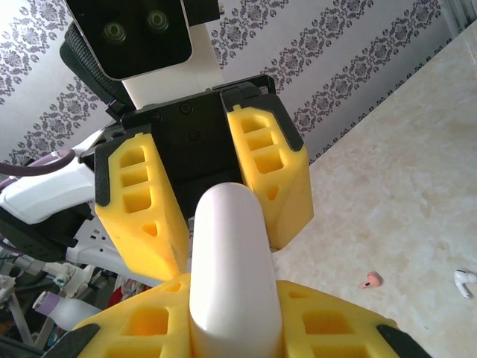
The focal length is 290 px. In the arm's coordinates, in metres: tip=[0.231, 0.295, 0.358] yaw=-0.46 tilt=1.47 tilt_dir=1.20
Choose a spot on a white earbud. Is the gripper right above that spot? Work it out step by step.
White earbud: pixel (463, 277)
Going straight down, the gripper lands at: (240, 293)
Offset right in the image ≈ 0.067 m
Offset up in the image ≈ 0.168 m
Image right, in the arm's axes = (cos(yaw), sin(yaw)) = (cos(-0.46), sin(-0.46)) = (0.896, -0.444)
Image up, in the arm's axes = (-sin(yaw), cos(yaw)) = (0.444, 0.896)
Move = offset right × image right + offset up × image up = 0.067 × (0.896, -0.444) + 0.168 × (0.444, 0.896) = (0.135, 0.121) m
New position = tip + move = (0.231, 0.295) + (0.135, 0.121) = (0.366, 0.416) m
Distance to move = √(0.135² + 0.121²) = 0.181 m
Lined up (within 0.02 m)? 0.181 ≥ 0.02, so no
